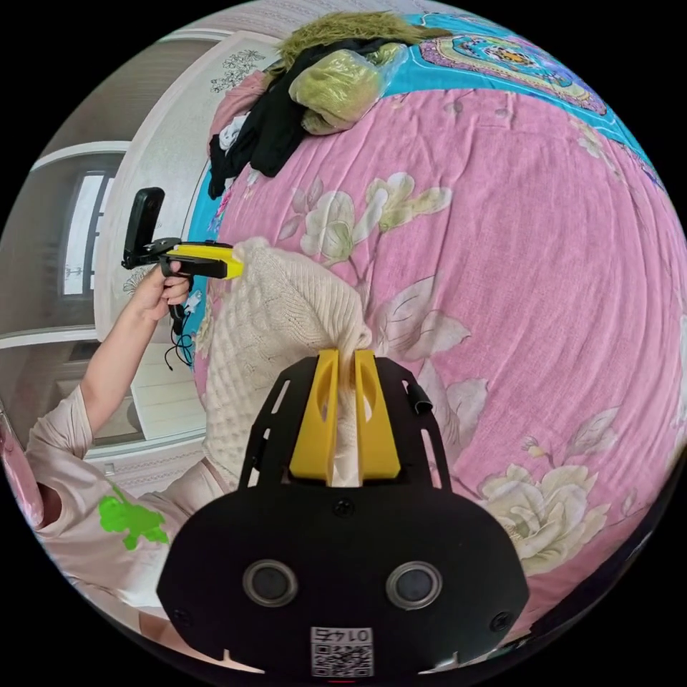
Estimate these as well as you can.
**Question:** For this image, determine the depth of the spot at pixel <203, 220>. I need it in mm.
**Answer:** about 621 millimeters

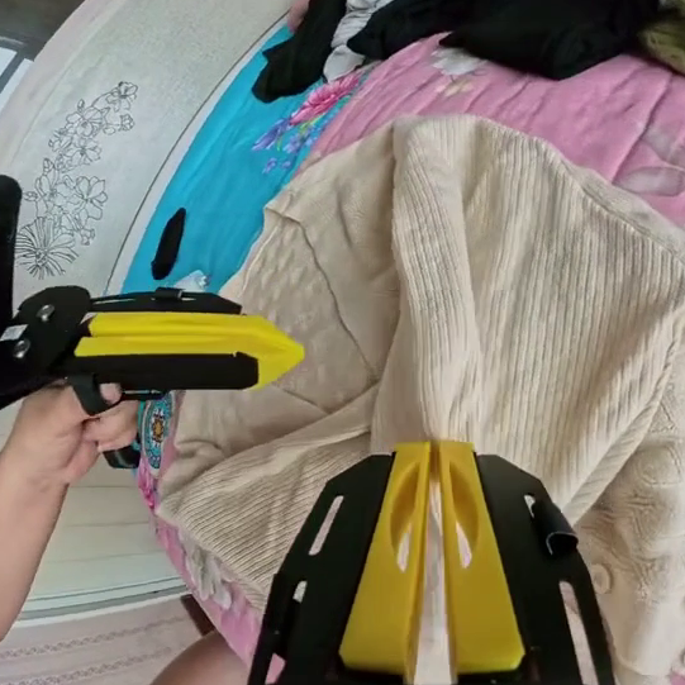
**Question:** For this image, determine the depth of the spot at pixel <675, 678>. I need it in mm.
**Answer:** about 76 millimeters

